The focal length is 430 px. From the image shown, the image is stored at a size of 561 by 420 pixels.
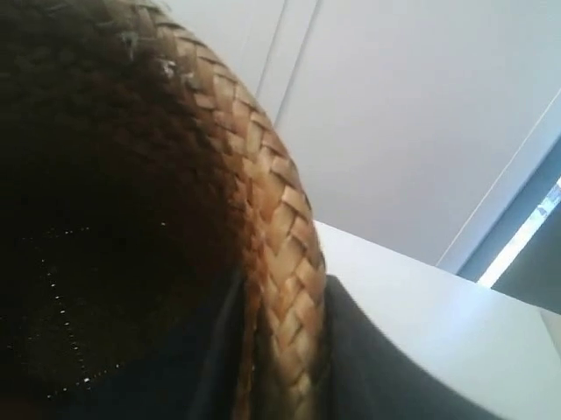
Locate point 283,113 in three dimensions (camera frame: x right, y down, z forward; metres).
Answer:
(0.009, -0.190, 1.034)

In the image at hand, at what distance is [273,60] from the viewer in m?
0.971

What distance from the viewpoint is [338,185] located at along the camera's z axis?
3.617ft

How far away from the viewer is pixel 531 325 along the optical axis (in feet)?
1.986

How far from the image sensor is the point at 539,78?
2.872 feet

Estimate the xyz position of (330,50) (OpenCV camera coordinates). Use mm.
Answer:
(110, -306, 932)

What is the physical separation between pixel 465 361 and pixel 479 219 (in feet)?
2.057

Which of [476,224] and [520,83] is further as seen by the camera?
[476,224]

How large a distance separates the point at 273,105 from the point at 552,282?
28.42 inches

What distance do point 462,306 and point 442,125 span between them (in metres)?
0.490

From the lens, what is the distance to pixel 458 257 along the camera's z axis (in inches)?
44.65

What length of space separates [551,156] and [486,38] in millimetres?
306

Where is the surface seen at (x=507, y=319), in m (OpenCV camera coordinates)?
(0.314, 0.176, 0.601)

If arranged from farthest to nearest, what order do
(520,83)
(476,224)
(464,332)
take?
1. (476,224)
2. (520,83)
3. (464,332)

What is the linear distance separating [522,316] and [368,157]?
517 millimetres

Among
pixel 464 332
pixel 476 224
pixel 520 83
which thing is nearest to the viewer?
pixel 464 332

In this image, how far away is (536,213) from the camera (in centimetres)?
100.1

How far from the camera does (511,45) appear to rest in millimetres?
853

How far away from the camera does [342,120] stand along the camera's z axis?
101.0 cm

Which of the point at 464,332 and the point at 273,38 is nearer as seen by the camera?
the point at 464,332

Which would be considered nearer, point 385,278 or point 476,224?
point 385,278

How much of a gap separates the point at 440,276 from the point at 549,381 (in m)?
0.181

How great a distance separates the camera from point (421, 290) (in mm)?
607
